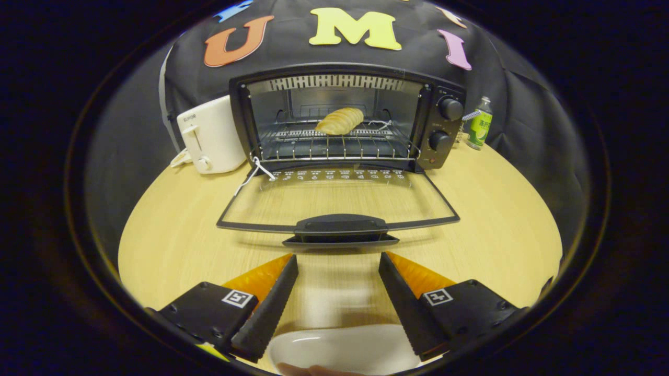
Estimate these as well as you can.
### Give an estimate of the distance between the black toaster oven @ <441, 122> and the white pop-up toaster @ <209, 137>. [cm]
35.4cm

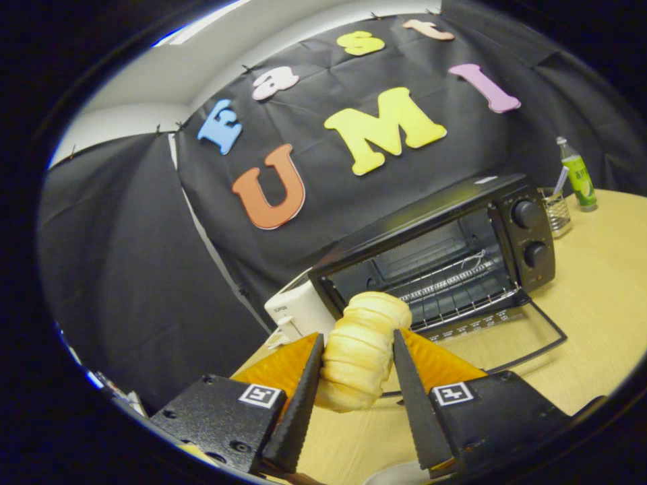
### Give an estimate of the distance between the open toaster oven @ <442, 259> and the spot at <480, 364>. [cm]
25.0cm

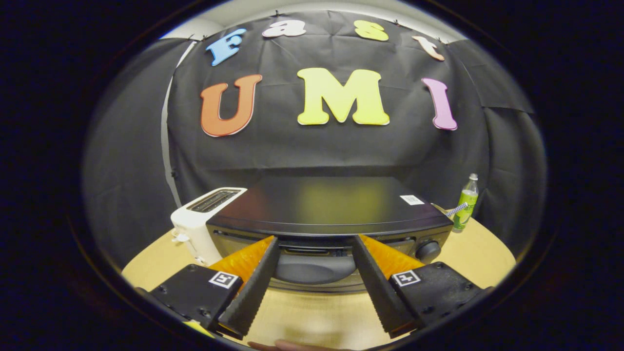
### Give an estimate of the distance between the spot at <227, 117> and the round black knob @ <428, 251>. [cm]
73.3cm

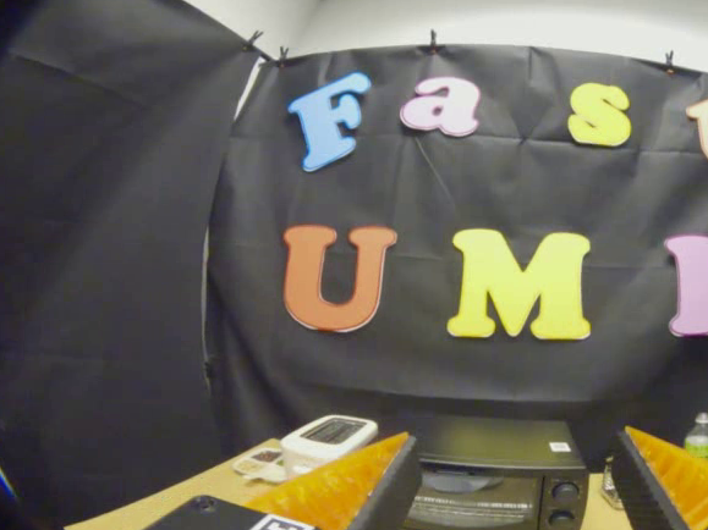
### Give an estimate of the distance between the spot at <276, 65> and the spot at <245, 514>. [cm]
162.1cm

